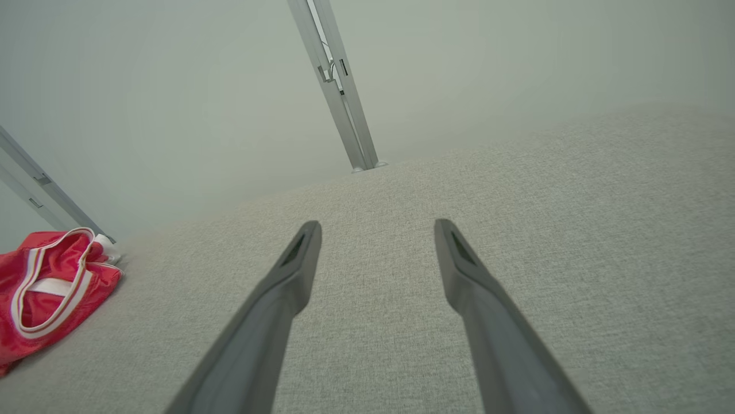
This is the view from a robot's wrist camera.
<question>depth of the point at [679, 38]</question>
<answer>55.6 cm</answer>
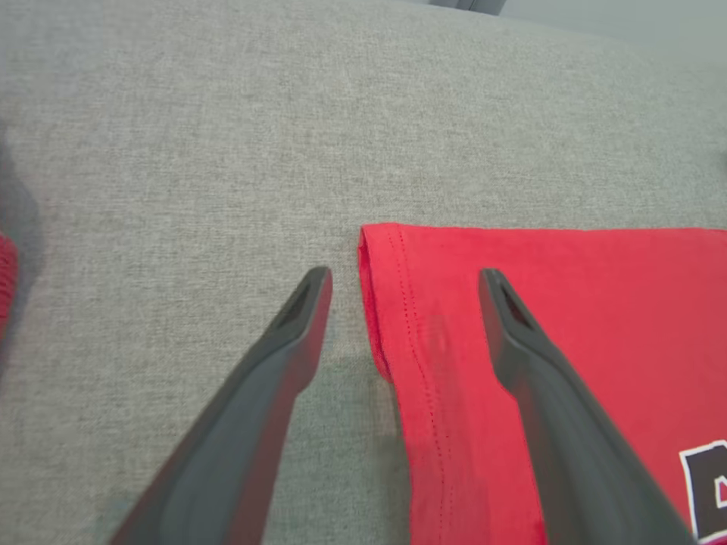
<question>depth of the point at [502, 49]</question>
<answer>23.5 cm</answer>
